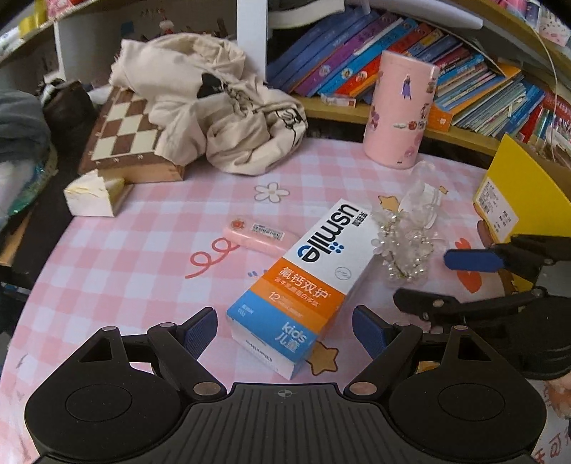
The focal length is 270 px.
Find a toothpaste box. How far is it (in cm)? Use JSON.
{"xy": [278, 319], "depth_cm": 15.1}
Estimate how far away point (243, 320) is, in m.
0.149
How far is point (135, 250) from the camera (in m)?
0.231
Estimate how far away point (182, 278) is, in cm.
21.3
